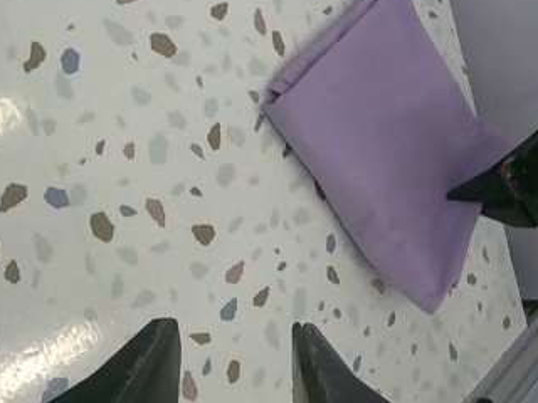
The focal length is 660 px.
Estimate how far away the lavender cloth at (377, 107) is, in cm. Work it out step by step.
Actual size ~ 22.5 cm
Edge pixels: (326, 32), (470, 241)
Size in the image = sqrt((470 - 326)**2 + (241 - 32)**2) = 254 px
Distance from the camera = focal length * actual size / size in the image = 660 * 22.5 / 254 = 58.5 cm
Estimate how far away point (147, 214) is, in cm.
41.3
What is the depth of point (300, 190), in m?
0.516
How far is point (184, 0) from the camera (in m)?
0.447
